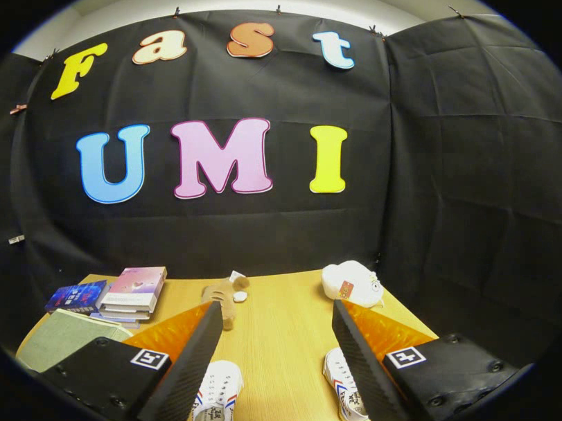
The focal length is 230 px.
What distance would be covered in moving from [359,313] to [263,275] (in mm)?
821

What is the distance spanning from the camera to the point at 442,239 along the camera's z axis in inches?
29.57

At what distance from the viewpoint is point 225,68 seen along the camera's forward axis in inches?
28.82

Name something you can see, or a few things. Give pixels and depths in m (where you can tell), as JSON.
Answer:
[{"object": "dark blue book", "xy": [75, 296]}, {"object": "white plush", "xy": [352, 284], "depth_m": 0.519}, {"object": "wooden table", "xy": [283, 341], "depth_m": 0.449}, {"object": "small brown plush toy", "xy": [226, 293], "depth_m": 0.587}]

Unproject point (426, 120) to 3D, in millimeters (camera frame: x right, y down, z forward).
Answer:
(631, -452, 766)

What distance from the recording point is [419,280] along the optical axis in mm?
839

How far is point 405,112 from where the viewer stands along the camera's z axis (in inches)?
33.82

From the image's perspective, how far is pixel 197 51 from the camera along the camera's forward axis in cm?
68.1

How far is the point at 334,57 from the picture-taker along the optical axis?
0.830 meters

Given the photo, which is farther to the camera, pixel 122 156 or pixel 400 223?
pixel 400 223

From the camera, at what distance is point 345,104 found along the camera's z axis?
0.874 m

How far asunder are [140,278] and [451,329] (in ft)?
3.955

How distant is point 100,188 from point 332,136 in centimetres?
98.2

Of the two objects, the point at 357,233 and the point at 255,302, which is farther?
the point at 357,233

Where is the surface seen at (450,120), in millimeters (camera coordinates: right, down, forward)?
(685, -420, 662)

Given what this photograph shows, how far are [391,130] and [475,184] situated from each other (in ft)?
1.666

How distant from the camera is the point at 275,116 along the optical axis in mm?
814
